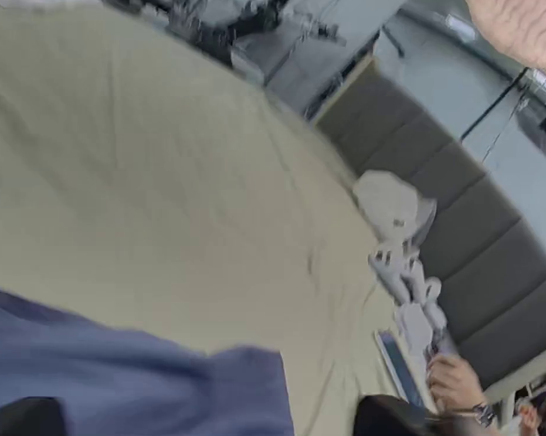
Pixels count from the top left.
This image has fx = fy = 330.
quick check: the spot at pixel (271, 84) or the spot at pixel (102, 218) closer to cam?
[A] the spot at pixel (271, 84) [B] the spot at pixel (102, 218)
[B]
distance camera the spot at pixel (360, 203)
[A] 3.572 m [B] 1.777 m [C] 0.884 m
[C]
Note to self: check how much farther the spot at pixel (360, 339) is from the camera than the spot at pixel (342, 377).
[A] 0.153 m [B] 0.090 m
[B]
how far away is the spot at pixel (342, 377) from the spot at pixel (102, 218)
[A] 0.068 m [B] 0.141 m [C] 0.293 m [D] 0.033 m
[C]
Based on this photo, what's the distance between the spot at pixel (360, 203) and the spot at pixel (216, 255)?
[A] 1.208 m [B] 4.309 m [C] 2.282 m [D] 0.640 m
[D]
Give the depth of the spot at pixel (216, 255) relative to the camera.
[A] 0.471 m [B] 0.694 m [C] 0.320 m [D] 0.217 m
[C]
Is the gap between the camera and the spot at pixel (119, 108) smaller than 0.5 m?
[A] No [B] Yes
[B]
